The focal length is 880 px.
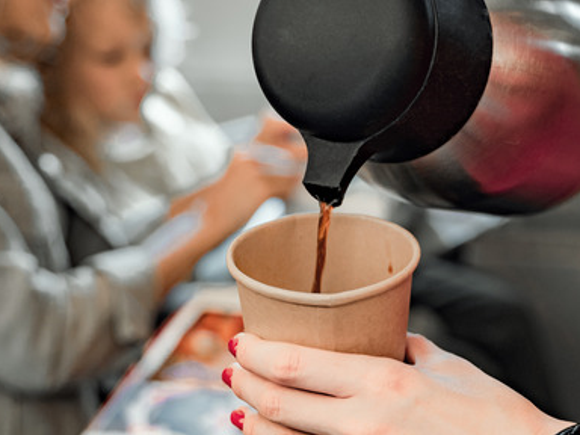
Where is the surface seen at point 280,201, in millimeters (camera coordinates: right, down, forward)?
(-20, -34, 1870)

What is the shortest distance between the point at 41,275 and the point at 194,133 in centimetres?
123

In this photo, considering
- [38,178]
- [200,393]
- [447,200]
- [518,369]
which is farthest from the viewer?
[518,369]

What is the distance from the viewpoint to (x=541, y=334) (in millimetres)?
1890

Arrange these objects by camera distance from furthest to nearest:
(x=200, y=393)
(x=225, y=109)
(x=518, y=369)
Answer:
(x=225, y=109), (x=518, y=369), (x=200, y=393)

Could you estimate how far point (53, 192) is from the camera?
1.48 metres

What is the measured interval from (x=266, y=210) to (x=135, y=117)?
48cm

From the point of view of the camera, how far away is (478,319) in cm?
181

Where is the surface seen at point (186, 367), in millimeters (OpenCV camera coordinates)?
(-136, 199, 1185)

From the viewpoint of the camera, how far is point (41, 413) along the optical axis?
1.28 meters

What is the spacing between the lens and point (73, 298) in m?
1.26

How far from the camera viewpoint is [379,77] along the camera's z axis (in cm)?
48

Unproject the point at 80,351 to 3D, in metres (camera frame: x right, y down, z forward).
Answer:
(-0.29, 0.18, 1.24)

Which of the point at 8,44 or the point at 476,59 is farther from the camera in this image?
the point at 8,44

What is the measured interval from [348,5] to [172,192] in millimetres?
1777

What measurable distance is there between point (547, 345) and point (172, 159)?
1053 millimetres

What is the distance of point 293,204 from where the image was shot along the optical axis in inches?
76.0

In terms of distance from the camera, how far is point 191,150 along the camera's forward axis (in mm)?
2381

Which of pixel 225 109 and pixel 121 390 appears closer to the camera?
pixel 121 390

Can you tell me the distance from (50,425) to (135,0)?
100 cm

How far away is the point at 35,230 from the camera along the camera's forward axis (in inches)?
51.3

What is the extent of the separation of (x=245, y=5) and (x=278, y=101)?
78.1 inches

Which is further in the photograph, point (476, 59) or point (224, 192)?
point (224, 192)
